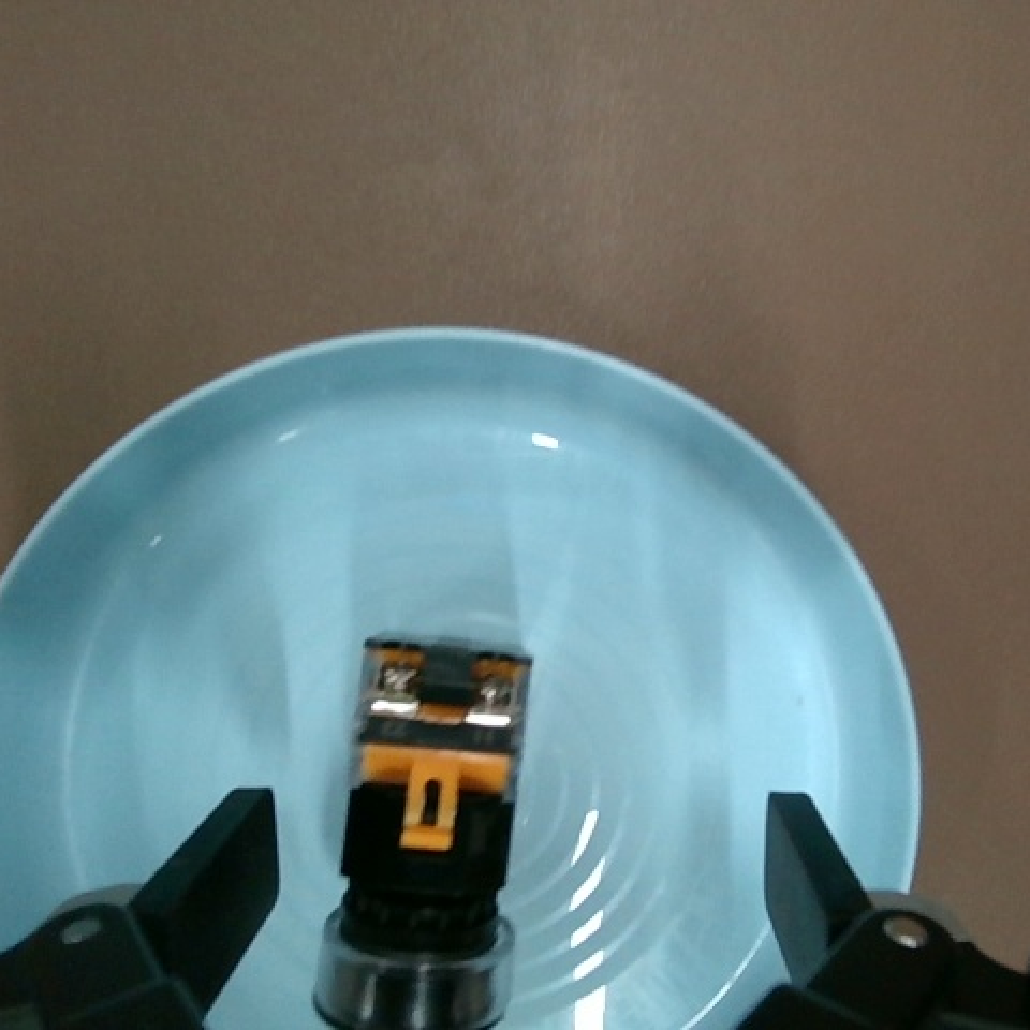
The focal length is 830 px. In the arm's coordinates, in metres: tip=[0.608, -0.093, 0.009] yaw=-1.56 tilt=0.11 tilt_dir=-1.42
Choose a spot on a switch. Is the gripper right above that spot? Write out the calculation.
Switch: at (434, 827)
Going straight down, the gripper lands at: (518, 815)
Gap right in the image ≈ -0.015 m
Gap up in the image ≈ 0.013 m
Image right, in the arm's axes = (cos(yaw), sin(yaw)) = (cos(-1.56), sin(-1.56)) = (0.011, -1.000)
Image up, in the arm's axes = (-sin(yaw), cos(yaw)) = (1.000, 0.011)
Move = gap right × image right + gap up × image up = -0.015 × (0.011, -1.000) + 0.013 × (1.000, 0.011) = (0.013, 0.015) m
Goal = tip + move = (0.608, -0.093) + (0.013, 0.015) = (0.621, -0.078) m
Length of the move = √(0.013² + 0.015²) = 0.01985 m
Lined up (within 0.02 m)? 0.01985 < 0.02, so yes
